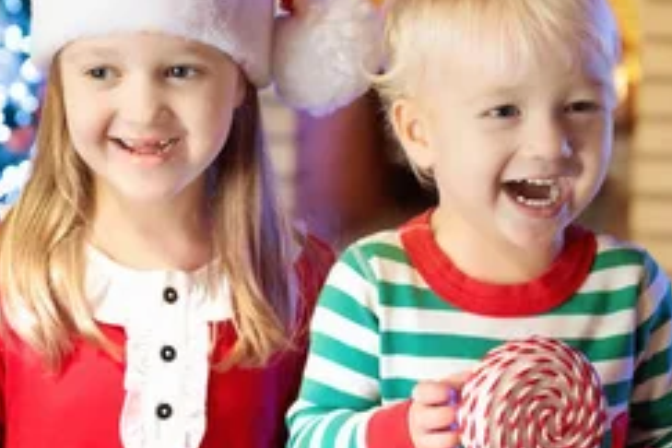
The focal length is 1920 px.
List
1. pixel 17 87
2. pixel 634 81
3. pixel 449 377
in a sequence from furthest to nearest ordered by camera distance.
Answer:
pixel 634 81
pixel 17 87
pixel 449 377

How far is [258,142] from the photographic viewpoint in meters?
2.02

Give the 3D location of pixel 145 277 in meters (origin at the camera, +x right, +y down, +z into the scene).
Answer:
(-0.19, 0.05, 1.93)

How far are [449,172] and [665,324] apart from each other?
0.27 m

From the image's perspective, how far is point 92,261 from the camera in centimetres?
194

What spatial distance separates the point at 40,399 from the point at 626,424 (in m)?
0.57

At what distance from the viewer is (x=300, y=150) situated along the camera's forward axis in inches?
188

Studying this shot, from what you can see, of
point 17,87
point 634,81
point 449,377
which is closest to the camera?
point 449,377

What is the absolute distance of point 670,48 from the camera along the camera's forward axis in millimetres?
4385

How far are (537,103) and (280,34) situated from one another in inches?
14.2

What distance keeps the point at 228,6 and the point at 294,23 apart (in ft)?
0.30

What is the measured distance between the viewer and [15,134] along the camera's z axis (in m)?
3.79

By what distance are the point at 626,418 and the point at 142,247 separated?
507 millimetres

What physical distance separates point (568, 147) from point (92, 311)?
0.51 m

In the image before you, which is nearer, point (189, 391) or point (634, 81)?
point (189, 391)

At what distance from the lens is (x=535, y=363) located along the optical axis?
165 cm

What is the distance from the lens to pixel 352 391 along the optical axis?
1.78 m

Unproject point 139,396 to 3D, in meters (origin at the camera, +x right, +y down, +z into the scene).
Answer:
(-0.19, 0.17, 1.90)

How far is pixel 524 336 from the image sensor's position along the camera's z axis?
5.81ft

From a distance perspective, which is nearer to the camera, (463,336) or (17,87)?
(463,336)

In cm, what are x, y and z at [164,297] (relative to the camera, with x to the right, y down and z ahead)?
(-17, 7, 192)

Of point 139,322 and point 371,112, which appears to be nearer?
point 139,322

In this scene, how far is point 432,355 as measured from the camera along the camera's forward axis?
177 cm
